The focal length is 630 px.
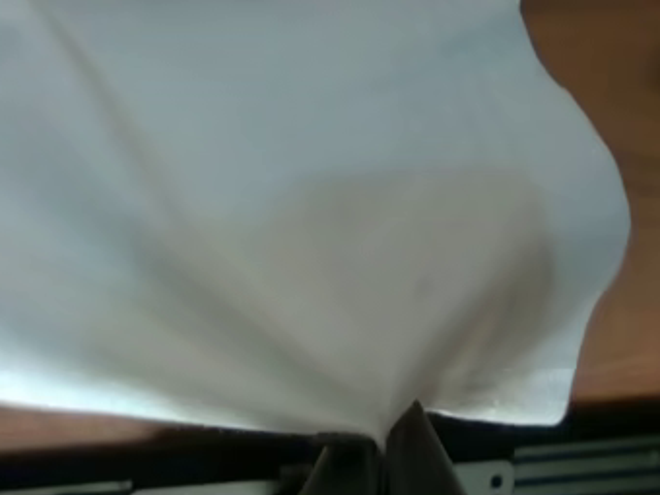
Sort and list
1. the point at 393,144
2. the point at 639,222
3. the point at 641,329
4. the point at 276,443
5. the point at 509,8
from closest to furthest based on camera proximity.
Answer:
the point at 509,8, the point at 393,144, the point at 639,222, the point at 641,329, the point at 276,443

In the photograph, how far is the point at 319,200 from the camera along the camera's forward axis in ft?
0.858

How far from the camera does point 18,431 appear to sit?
1.123 feet

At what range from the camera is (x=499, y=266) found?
0.919ft

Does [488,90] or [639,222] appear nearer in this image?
[488,90]

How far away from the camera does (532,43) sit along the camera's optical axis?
0.230m

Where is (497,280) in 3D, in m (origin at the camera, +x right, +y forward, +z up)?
(0.077, 0.284, -0.015)

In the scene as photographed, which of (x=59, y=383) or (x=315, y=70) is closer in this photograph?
(x=315, y=70)

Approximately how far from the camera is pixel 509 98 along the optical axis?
0.242m

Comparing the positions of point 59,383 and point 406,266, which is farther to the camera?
point 59,383

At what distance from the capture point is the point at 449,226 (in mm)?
267

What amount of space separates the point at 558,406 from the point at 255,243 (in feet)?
0.613

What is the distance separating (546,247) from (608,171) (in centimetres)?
4.3

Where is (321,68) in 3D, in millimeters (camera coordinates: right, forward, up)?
(-3, 234, 67)

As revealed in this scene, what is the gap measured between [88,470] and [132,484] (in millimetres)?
27

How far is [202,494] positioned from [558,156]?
0.241 m

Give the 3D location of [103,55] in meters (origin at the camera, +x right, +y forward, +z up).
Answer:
(-0.081, 0.232, 0.070)

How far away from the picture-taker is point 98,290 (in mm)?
282

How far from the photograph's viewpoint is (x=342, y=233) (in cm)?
26.9

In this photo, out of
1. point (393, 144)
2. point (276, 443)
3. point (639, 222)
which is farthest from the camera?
point (276, 443)

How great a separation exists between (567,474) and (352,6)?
0.267 metres

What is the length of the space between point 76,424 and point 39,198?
0.447 ft

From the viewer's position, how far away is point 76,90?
0.237m
